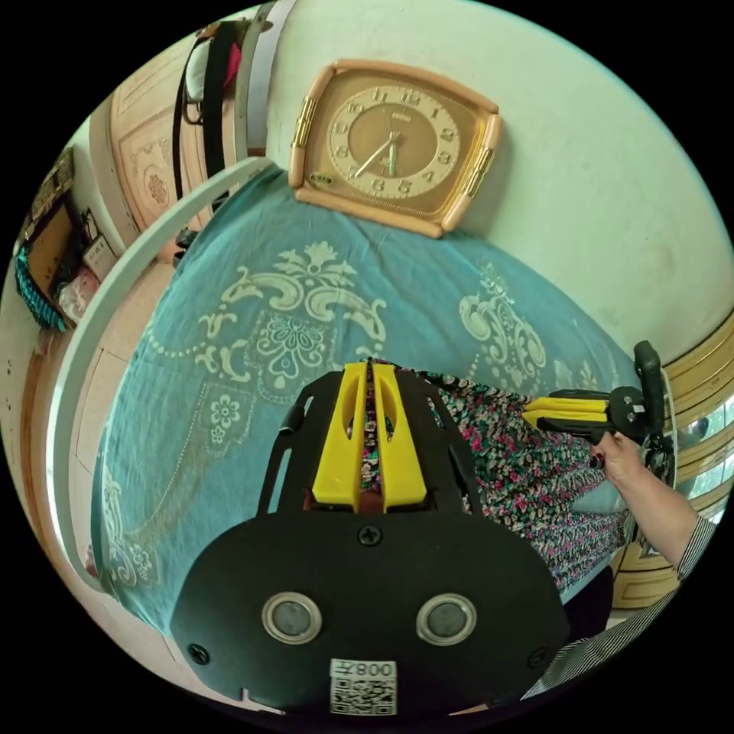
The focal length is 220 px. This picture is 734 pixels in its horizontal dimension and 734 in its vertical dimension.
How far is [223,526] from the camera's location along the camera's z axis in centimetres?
18.1

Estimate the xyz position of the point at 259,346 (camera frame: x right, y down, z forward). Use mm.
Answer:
(-153, -38, 274)

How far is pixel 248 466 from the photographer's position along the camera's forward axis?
0.219 meters

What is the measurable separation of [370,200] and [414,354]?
0.392 meters

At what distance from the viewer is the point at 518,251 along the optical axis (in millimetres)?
557

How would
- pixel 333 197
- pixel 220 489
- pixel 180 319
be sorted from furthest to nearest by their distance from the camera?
pixel 333 197 > pixel 180 319 > pixel 220 489

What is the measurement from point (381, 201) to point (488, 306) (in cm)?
34.8

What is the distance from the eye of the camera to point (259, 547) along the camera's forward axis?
0.041m

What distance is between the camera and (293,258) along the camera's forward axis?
340mm

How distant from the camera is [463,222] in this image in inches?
20.78

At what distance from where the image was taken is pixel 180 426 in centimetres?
20.8

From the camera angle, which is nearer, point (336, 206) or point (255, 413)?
point (255, 413)

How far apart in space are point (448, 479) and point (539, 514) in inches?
16.79

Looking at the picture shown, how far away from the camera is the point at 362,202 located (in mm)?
410

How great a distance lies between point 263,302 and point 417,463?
1.061ft

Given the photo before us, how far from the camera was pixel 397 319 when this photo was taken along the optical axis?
0.346 m

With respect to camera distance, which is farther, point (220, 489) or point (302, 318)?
point (302, 318)

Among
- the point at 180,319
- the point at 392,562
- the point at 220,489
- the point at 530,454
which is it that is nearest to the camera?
the point at 392,562

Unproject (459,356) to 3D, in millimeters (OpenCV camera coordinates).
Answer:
(154, -30, 352)

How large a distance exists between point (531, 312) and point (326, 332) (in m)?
0.533

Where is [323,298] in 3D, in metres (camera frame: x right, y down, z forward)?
(-0.074, -0.120, 0.326)

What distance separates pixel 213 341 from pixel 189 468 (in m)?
0.176

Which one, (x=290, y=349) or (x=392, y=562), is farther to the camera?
(x=290, y=349)
